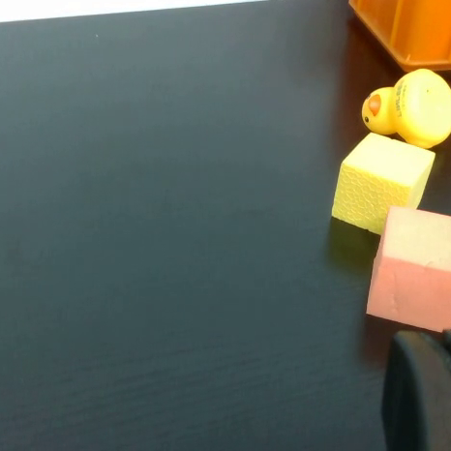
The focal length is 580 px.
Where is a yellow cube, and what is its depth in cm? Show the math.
Position in the image: (382, 180)
Endpoints: (365, 228), (395, 139)
Span in pixels = √((395 - 365)² + (228 - 139)²) = 94 px
True span ≈ 4.7 cm
Depth = focal length · true span / span in pixels = 580 · 4.7 / 94 = 29.0 cm
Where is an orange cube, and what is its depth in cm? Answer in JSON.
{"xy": [421, 267], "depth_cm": 22.5}
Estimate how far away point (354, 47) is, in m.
0.447
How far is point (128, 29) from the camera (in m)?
0.481
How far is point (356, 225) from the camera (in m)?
0.290
